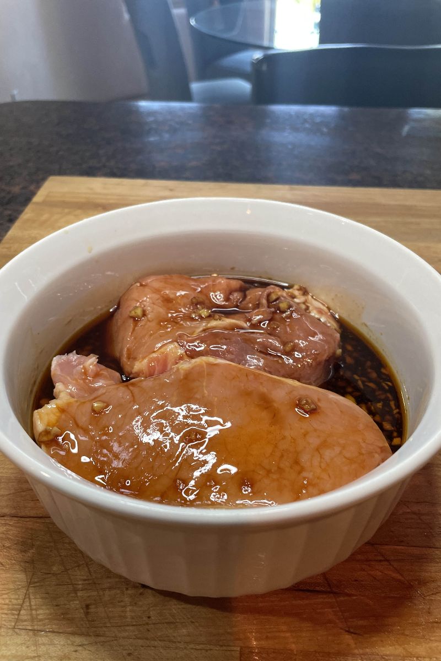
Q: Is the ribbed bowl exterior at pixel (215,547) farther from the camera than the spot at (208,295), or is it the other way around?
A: the spot at (208,295)
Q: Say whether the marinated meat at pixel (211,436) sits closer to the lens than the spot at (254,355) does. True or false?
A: true
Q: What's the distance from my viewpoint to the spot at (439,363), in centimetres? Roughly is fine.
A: 40 centimetres
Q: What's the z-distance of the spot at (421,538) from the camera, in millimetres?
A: 423 millimetres
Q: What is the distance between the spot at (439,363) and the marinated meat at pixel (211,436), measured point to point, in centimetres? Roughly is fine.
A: 13 centimetres
